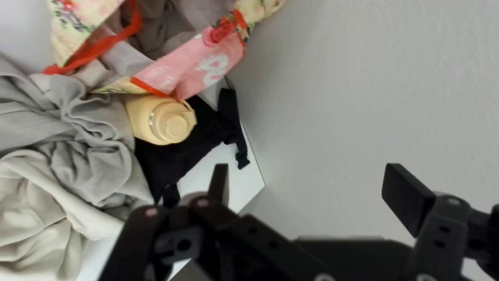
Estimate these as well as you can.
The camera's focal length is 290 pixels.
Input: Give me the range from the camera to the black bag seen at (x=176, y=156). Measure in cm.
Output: 64.5 cm.
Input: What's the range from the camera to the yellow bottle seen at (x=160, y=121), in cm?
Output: 46.8 cm.
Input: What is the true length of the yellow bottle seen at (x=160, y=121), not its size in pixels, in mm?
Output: 122 mm.
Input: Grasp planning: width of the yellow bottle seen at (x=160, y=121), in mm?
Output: 84 mm.
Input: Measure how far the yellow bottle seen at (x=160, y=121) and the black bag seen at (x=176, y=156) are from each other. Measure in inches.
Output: 7.5 in.
